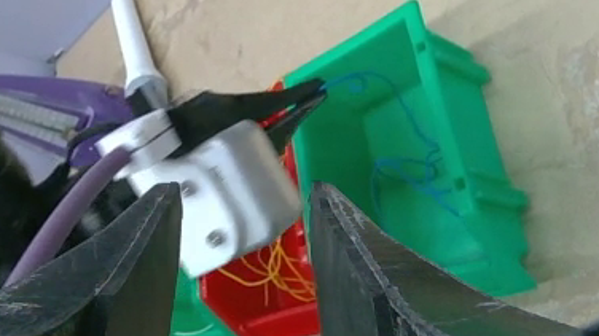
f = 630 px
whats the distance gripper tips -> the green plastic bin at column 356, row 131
349mm
